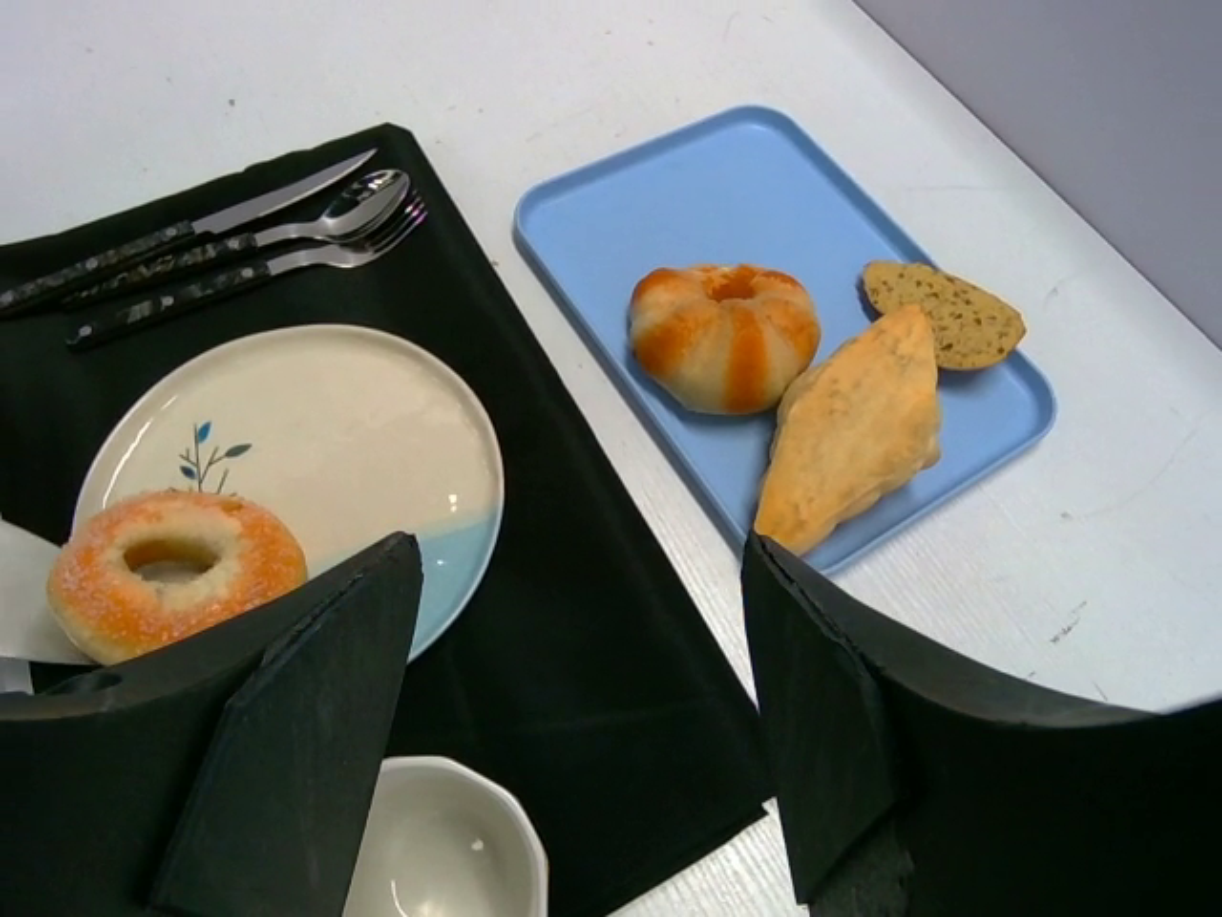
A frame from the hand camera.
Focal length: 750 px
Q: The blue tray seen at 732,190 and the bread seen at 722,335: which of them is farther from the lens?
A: The blue tray.
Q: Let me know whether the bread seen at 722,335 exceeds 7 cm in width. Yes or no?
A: Yes.
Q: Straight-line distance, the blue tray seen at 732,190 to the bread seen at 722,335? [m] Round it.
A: 0.17 m.
